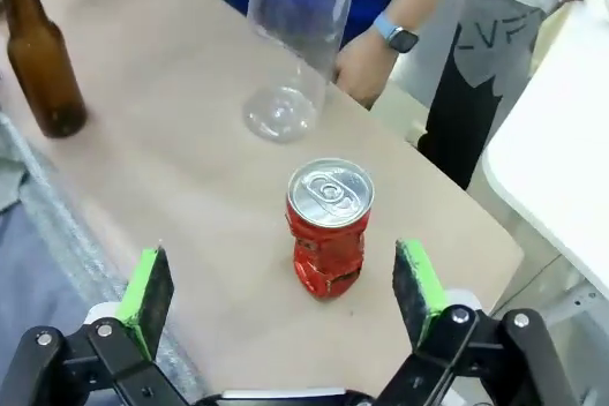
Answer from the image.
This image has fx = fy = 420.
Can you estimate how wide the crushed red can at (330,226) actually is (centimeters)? It's about 4.6 cm across.
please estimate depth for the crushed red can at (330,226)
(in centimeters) About 22.8 cm from the camera.
